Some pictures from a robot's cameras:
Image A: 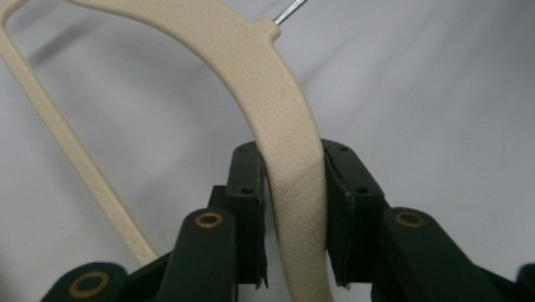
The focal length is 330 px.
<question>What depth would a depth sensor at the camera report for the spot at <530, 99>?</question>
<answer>Approx. 5.9 inches.</answer>
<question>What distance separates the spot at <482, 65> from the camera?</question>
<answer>Approx. 6.1 inches.</answer>
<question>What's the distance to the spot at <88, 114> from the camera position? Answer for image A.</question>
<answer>Approx. 4.9 inches.</answer>
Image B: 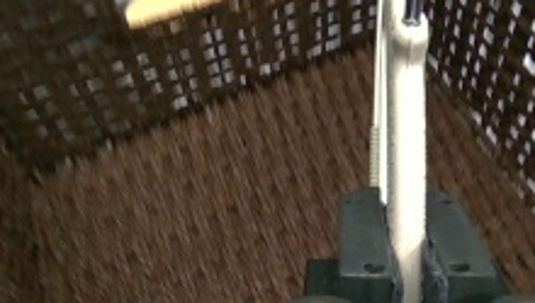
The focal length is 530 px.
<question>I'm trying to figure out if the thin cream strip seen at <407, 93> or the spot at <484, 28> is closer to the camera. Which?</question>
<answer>The thin cream strip seen at <407, 93>.</answer>
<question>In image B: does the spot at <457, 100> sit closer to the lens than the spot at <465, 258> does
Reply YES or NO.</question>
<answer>NO.</answer>
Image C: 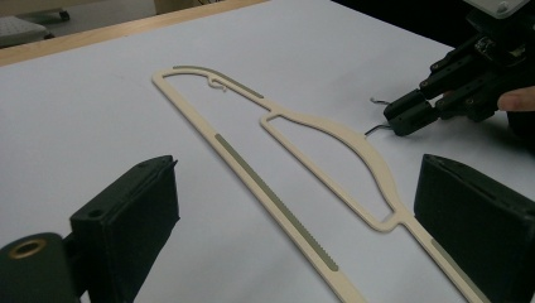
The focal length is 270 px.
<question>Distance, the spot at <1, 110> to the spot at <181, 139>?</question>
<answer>Approx. 6.9 inches.</answer>
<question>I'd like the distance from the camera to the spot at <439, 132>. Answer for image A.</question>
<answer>Approx. 5.5 inches.</answer>
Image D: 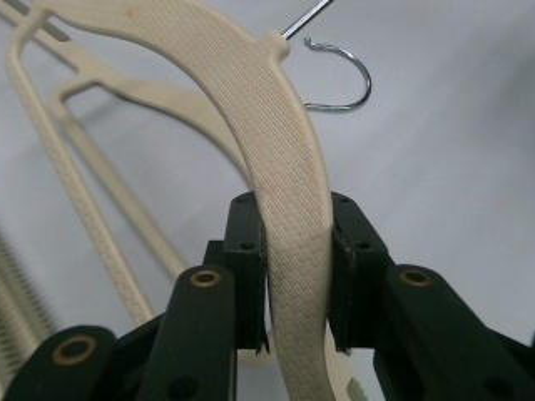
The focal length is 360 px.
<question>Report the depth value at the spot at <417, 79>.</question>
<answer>Approx. 8.3 inches.</answer>
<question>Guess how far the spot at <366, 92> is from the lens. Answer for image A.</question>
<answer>Approx. 5.6 inches.</answer>
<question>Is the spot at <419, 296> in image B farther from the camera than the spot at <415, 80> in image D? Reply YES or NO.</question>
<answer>NO.</answer>
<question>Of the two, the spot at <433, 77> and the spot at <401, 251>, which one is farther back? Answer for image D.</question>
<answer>The spot at <433, 77>.</answer>
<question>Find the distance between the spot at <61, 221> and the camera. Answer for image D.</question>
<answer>Approx. 5.5 inches.</answer>
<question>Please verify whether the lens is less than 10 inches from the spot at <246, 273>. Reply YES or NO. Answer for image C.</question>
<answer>YES.</answer>
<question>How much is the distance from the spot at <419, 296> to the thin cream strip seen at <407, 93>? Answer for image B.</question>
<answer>Approx. 1.3 inches.</answer>
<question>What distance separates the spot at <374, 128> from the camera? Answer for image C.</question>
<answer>Approx. 11.2 inches.</answer>
